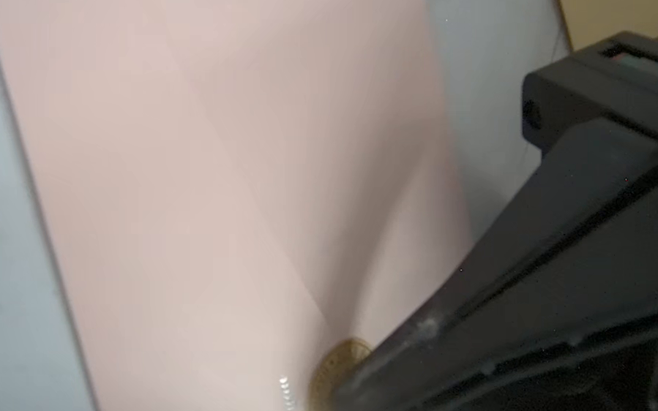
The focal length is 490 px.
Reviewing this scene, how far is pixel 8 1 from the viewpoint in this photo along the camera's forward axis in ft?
0.238

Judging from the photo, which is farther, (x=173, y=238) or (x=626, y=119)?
(x=626, y=119)

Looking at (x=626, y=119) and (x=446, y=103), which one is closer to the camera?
(x=626, y=119)

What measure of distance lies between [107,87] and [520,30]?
0.448 ft

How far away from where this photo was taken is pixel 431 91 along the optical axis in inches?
5.48

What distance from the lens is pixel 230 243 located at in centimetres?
9.6

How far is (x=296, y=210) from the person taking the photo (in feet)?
0.353

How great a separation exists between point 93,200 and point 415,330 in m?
0.066

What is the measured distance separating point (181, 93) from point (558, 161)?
7.5 centimetres

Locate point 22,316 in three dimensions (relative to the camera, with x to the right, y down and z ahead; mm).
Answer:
(-49, 16, 71)

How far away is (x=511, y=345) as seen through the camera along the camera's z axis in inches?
3.55

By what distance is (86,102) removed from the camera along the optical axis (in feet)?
0.260

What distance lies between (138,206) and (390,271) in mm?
66

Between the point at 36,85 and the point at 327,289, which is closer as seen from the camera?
the point at 36,85

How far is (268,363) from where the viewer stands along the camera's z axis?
101 mm

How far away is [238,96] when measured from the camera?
99 millimetres

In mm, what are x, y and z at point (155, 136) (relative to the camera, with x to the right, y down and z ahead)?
(-32, -12, 87)

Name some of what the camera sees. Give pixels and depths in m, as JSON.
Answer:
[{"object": "shiny gold seal", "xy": [325, 402], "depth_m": 0.111}, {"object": "envelope", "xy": [204, 116], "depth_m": 0.094}]
